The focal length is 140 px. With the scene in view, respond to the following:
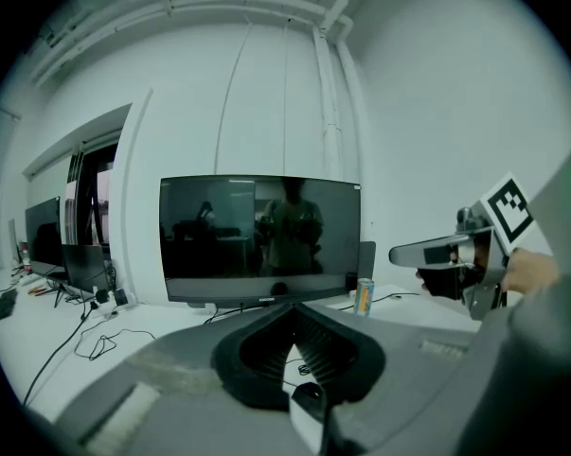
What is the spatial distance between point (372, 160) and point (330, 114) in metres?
0.31

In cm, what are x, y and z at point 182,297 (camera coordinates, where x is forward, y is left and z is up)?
(34.5, 30.5, -20.5)

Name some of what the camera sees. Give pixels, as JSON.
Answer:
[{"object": "mouse", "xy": [309, 394]}]

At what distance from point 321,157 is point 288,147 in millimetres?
169

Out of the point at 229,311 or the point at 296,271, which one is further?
the point at 229,311

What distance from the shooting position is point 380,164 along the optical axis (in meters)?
0.71

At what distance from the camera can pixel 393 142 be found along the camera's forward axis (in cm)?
66.8

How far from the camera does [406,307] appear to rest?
42.3cm

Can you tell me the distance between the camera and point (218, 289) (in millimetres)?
366

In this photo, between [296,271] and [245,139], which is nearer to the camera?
[296,271]

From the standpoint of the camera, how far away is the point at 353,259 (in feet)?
1.43

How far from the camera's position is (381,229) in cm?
72.8

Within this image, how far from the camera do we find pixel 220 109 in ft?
1.75

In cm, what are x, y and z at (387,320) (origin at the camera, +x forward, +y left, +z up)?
(37.8, -35.3, -32.0)

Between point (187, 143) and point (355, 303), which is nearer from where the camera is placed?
point (355, 303)

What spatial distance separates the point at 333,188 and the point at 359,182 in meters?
0.37

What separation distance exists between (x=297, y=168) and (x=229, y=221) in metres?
0.42

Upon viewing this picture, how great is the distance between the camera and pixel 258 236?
14.92 inches
